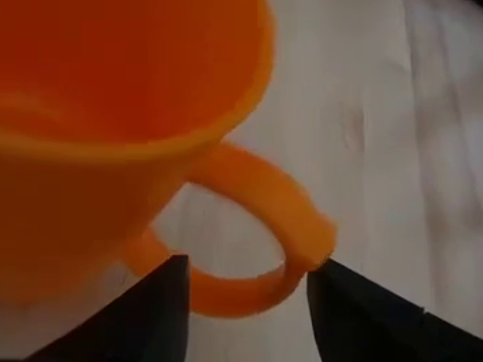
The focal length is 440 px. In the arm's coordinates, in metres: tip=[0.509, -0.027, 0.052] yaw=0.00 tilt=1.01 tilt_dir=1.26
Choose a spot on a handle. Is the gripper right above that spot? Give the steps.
Handle: pixel (233, 173)
Spot straight below the gripper: (257, 282)
Offset right in the picture ≈ -0.020 m
Offset up in the picture ≈ 0.009 m
Picture right, in the arm's axes = (cos(yaw), sin(yaw)) = (cos(0.00), sin(0.00)) = (1.000, 0.000)
Picture up, in the arm's axes = (-sin(yaw), cos(yaw)) = (0.000, 1.000)
Move = offset right × picture right + offset up × picture up = -0.020 × (1.000, 0.000) + 0.009 × (0.000, 1.000) = (-0.020, 0.009) m
Goal = tip + move = (0.509, -0.027) + (-0.020, 0.009) = (0.489, -0.018) m
Length of the move = √((-0.020)² + 0.009²) = 0.022 m
Lined up (within 0.02 m)? 0.022 ≥ 0.02, so no
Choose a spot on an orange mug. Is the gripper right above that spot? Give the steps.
Orange mug: pixel (29, 85)
Spot straight below the gripper: (257, 282)
Offset right in the picture ≈ -0.065 m
Offset up in the picture ≈ 0.070 m
Picture right, in the arm's axes = (cos(yaw), sin(yaw)) = (cos(0.00), sin(0.00)) = (1.000, 0.000)
Picture up, in the arm's axes = (-sin(yaw), cos(yaw)) = (0.000, 1.000)
Move = offset right × picture right + offset up × picture up = -0.065 × (1.000, 0.000) + 0.070 × (0.000, 1.000) = (-0.065, 0.070) m
Goal = tip + move = (0.509, -0.027) + (-0.065, 0.070) = (0.444, 0.043) m
Length of the move = √((-0.065)² + 0.070²) = 0.096 m
Lined up (within 0.02 m)? 0.096 ≥ 0.02, so no
